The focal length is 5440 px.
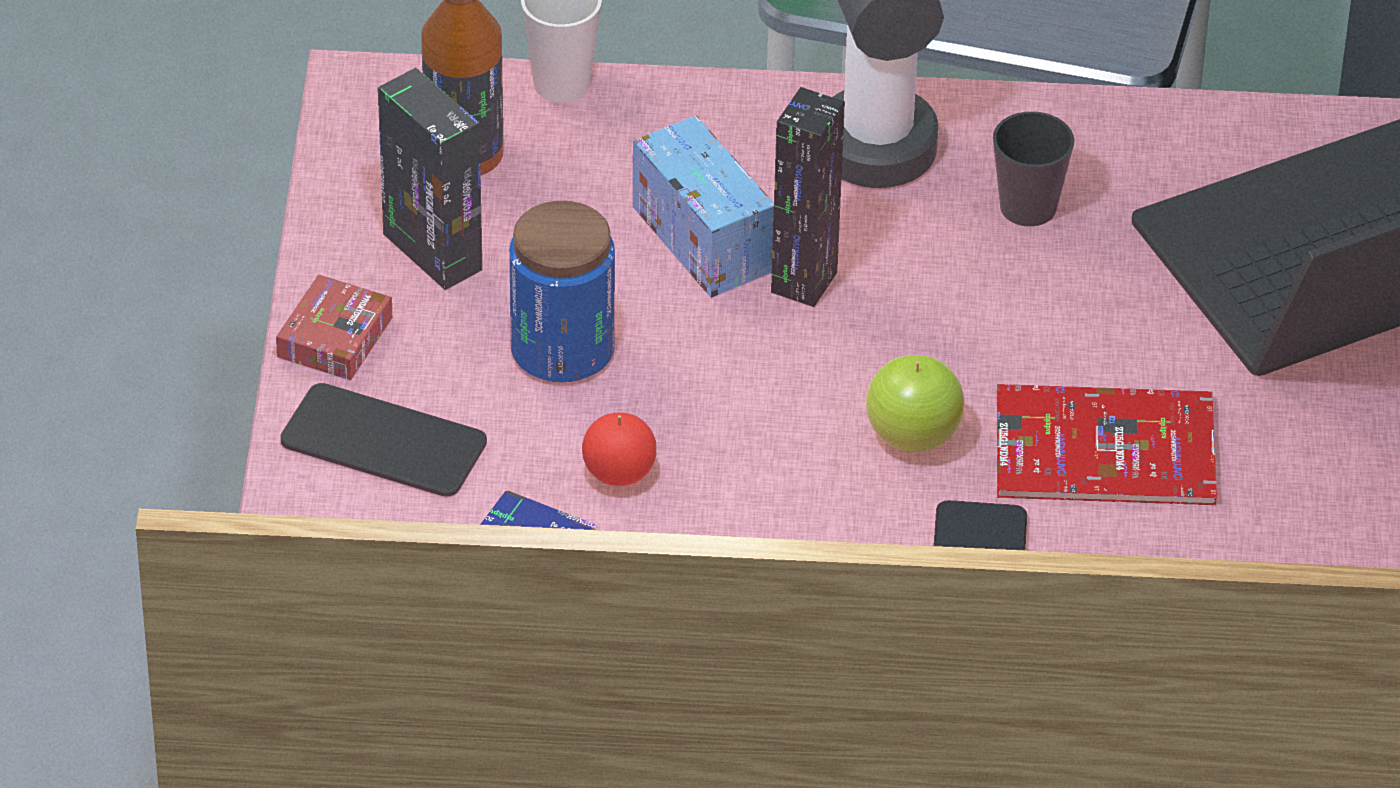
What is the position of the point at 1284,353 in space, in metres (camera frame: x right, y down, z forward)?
(0.492, -0.034, 4.586)

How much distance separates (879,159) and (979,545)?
44.0 centimetres

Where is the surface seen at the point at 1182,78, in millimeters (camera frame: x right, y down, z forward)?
(535, -350, 6031)

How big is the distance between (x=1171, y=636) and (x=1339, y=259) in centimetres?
62.5

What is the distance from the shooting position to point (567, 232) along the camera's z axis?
451.8 cm

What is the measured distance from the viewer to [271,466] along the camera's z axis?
177.85 inches

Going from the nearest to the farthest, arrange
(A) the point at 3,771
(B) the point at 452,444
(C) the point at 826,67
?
(B) the point at 452,444, (A) the point at 3,771, (C) the point at 826,67

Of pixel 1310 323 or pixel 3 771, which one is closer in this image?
pixel 1310 323

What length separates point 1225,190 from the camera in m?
4.750

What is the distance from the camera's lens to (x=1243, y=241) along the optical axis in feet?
15.438

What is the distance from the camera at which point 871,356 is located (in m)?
4.618

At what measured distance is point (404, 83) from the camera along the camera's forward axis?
4593 mm

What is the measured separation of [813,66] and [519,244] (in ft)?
5.765

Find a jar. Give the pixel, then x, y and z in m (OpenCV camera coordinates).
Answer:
(562, 291), at (-0.114, -0.085, 4.506)

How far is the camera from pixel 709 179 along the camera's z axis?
4651 millimetres

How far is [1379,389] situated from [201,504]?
1.581 metres

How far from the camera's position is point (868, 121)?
15.533 ft

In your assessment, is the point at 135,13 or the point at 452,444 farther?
the point at 135,13
